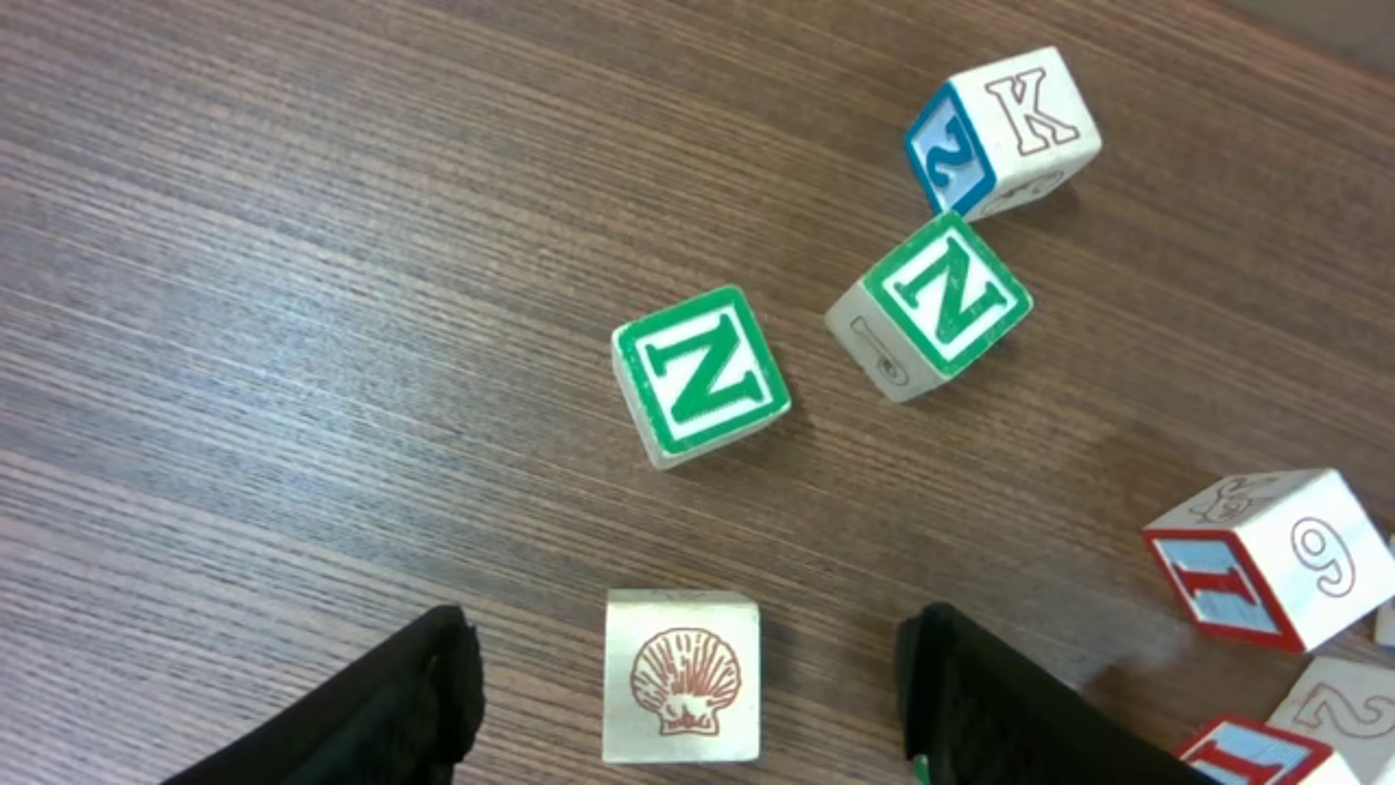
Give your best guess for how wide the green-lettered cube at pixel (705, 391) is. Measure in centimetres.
Approx. 3.1 cm
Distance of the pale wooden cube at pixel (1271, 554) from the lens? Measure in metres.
Approx. 0.152 m
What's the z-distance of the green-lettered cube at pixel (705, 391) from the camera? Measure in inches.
Approx. 5.7 in
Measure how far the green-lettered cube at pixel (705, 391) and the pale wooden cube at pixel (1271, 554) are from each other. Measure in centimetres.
Approx. 12.9 cm
